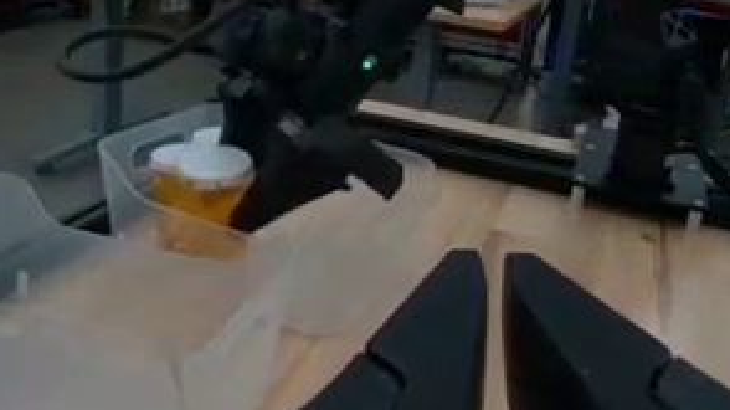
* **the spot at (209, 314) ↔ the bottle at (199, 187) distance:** 3.1 inches.
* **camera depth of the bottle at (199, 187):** 20.0 inches.
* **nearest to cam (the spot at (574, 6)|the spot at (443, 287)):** The spot at (443, 287).
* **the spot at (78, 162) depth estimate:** 116.0 inches.
